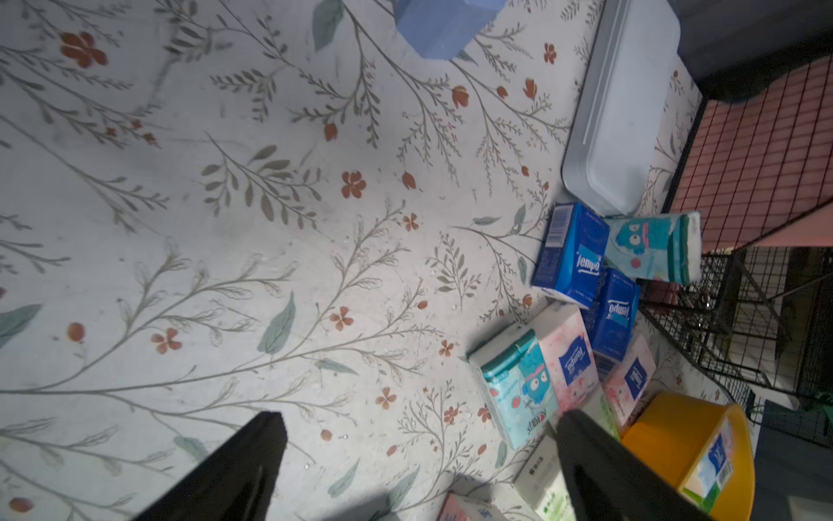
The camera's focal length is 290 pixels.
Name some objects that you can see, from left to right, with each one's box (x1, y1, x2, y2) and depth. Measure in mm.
- pink tissue pack: [528, 302, 599, 415]; 235 mm
- blue tissue pack: [531, 202, 610, 310]; 236 mm
- white plastic tray: [562, 0, 680, 216]; 252 mm
- blue tissue pack: [582, 267, 640, 379]; 263 mm
- pink tissue pack: [603, 333, 656, 429]; 277 mm
- teal tissue pack: [605, 211, 702, 285]; 242 mm
- yellow container: [622, 392, 755, 521]; 303 mm

